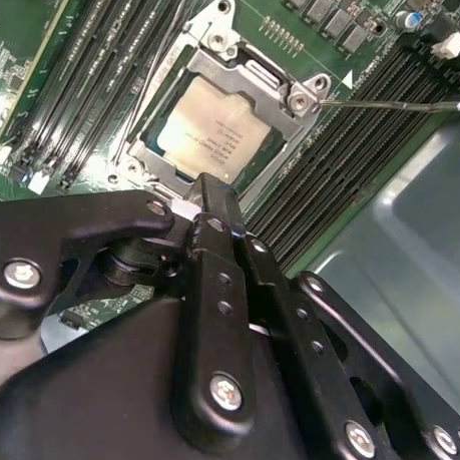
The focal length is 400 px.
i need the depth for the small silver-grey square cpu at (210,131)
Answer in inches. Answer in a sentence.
The estimated depth of the small silver-grey square cpu at (210,131) from the camera is 7.3 inches.
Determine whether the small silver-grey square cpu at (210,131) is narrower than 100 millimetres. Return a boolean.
true
